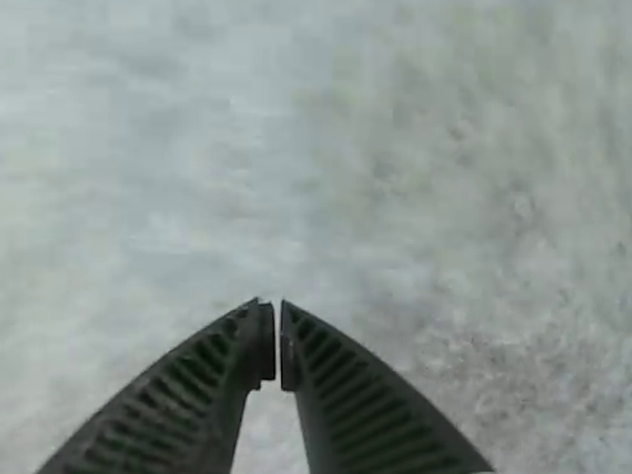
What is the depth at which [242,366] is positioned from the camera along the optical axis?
113mm

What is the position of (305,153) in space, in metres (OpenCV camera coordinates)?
(-0.003, -0.021, 0.145)

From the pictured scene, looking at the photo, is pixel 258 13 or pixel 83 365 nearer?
pixel 258 13

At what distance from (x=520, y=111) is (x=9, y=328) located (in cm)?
14.7

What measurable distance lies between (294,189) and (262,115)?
0.020 m

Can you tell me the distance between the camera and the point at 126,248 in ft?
0.497

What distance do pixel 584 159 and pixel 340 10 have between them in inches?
2.84

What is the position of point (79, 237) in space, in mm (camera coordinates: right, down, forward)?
(-62, 0, 150)

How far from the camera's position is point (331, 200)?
0.149 meters

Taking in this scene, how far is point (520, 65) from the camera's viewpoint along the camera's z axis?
0.141 meters

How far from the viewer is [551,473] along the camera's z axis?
0.594 feet

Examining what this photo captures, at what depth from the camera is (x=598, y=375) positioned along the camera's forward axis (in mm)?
170

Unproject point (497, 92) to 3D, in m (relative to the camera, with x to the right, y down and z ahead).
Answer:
(0.044, -0.035, 0.143)

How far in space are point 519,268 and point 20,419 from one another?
0.149 m

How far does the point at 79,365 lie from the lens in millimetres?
163

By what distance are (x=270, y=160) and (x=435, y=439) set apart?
80 millimetres

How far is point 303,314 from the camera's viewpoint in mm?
123

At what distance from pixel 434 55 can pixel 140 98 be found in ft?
0.233

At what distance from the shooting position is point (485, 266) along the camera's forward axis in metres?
0.157
